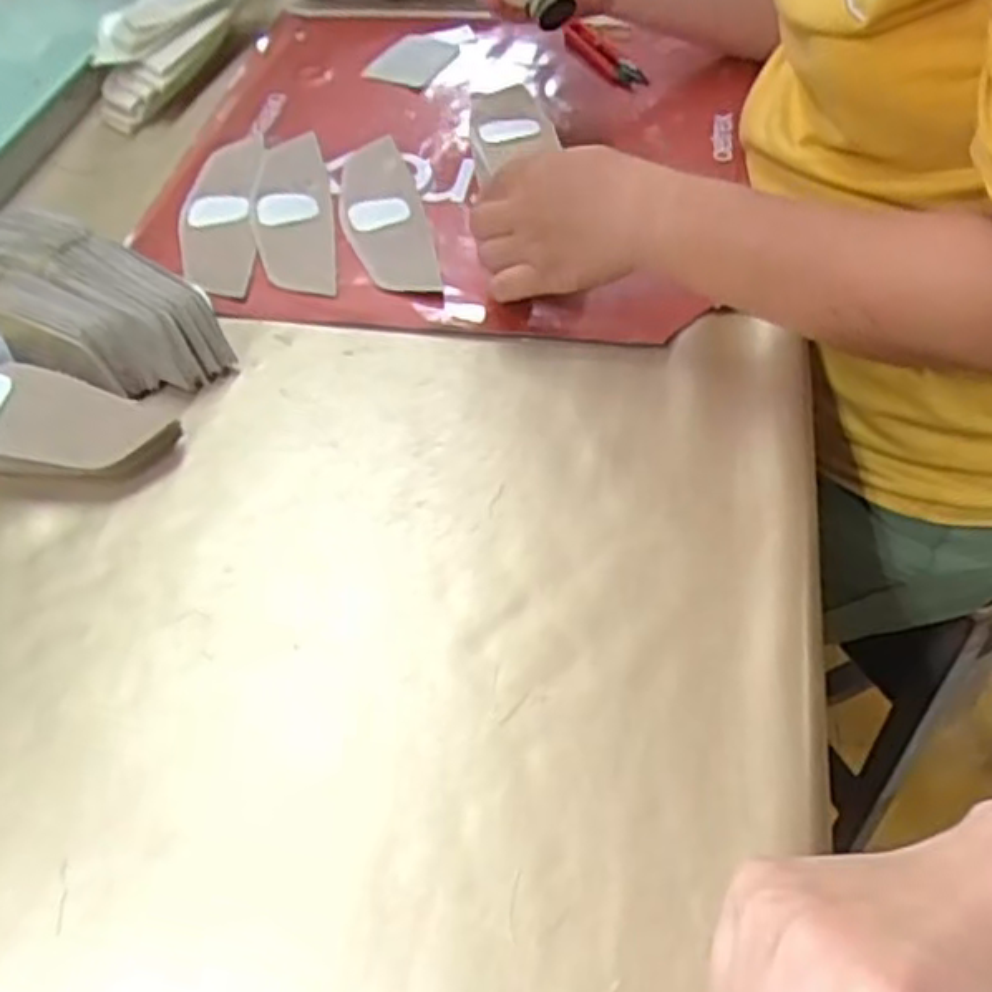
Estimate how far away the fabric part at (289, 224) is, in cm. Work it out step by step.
Edges: (308, 132), (314, 296)
Actual size ~ 10.9 cm
Apparent size = sqrt((314 - 308)**2 + (296 - 132)**2) = 164 px
Focal length ~ 1020 px
Depth = focal length * actual size / apparent size = 1020 * 10.9 / 164 = 67.8 cm
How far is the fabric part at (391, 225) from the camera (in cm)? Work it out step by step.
Edges: (374, 140), (433, 294)
Actual size ~ 10.9 cm
Apparent size = sqrt((433 - 374)**2 + (294 - 140)**2) = 165 px
Depth = focal length * actual size / apparent size = 1020 * 10.9 / 165 = 67.4 cm
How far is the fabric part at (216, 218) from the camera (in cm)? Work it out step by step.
Edges: (250, 135), (237, 300)
Actual size ~ 11.1 cm
Apparent size = sqrt((250 - 237)**2 + (300 - 135)**2) = 166 px
Depth = focal length * actual size / apparent size = 1020 * 11.1 / 166 = 68.2 cm
